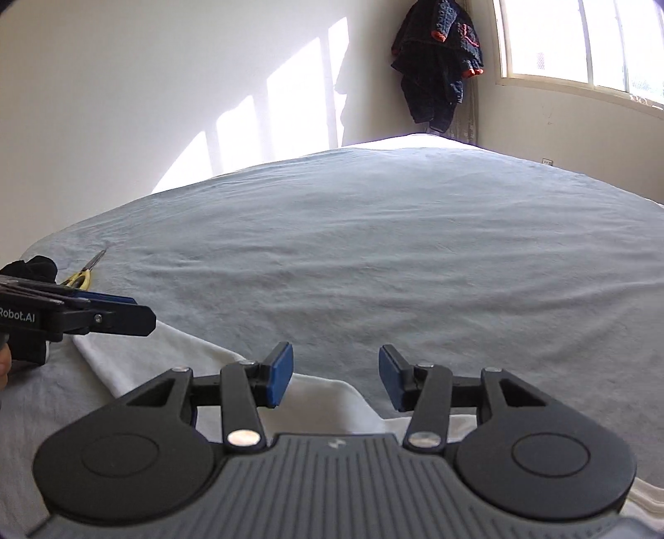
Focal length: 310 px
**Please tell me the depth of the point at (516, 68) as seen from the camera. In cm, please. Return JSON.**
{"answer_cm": 164.1}

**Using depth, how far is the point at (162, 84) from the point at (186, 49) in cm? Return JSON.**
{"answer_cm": 22.5}

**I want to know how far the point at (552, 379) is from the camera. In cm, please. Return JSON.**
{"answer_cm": 20.0}

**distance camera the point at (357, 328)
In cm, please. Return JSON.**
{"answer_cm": 28.4}

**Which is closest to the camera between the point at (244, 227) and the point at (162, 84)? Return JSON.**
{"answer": "point at (244, 227)"}

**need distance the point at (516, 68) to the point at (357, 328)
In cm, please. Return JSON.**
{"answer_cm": 250.6}

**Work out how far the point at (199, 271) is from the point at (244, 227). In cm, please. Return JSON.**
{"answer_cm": 15.7}

